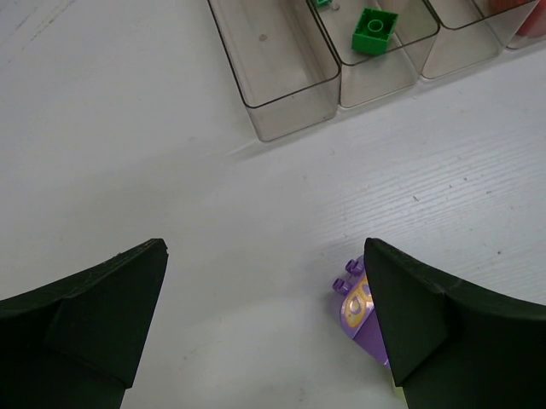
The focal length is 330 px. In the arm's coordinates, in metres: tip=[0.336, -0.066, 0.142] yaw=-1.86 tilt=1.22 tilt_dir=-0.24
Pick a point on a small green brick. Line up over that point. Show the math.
Small green brick: pixel (374, 30)
Going straight down, the gripper lands at: (292, 278)
Error right in the picture ≈ 0.082 m
Error up in the picture ≈ 0.218 m
Picture right, in the arm's axes = (cos(yaw), sin(yaw)) = (cos(-1.86), sin(-1.86)) = (-0.285, -0.958)
Picture up, in the arm's axes = (-sin(yaw), cos(yaw)) = (0.958, -0.285)
Move = error right · picture right + error up · picture up = 0.082 · (-0.285, -0.958) + 0.218 · (0.958, -0.285) = (0.185, -0.141) m
Target = tip + move = (0.336, -0.066) + (0.185, -0.141) = (0.521, -0.207) m
Length of the move = √(0.185² + (-0.141)²) = 0.233 m
Lined up already (within 0.02 m)? 0.233 ≥ 0.02, so no
